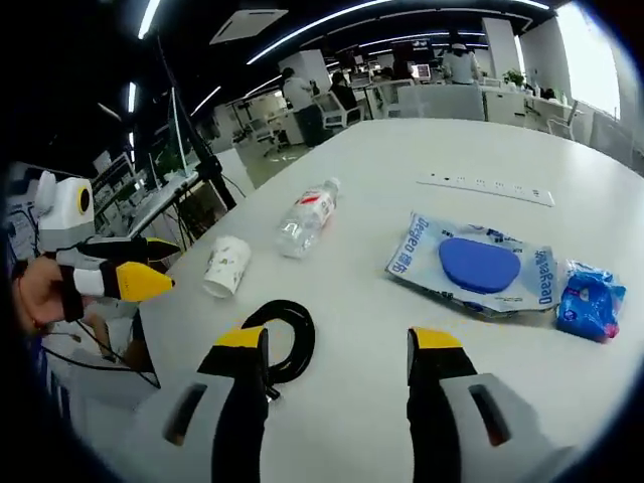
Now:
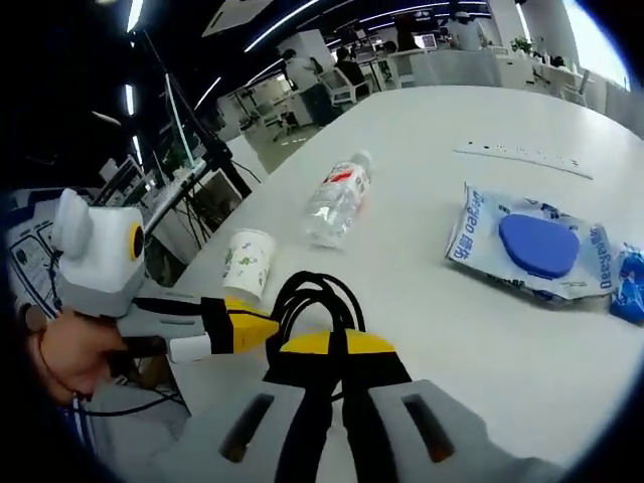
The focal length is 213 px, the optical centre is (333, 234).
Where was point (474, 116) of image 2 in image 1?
[445, 149]
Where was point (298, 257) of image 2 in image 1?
[268, 263]
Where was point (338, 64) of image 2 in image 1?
[333, 88]
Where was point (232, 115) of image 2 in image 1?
[227, 125]
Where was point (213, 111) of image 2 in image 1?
[209, 118]
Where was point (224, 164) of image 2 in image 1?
[214, 176]
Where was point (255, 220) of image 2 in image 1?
[235, 230]
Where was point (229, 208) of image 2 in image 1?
[214, 219]
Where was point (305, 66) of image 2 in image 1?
[302, 86]
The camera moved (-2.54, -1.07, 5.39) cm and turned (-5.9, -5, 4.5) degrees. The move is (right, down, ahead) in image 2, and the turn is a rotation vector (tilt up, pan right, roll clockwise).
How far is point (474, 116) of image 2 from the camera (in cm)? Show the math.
In image 1: (445, 149)
Lens distortion: too large to triangulate
Estimated depth ≈ 37.8 cm
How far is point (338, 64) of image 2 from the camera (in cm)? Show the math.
In image 1: (333, 88)
Lens distortion: too large to triangulate
Estimated depth ≈ 215.1 cm
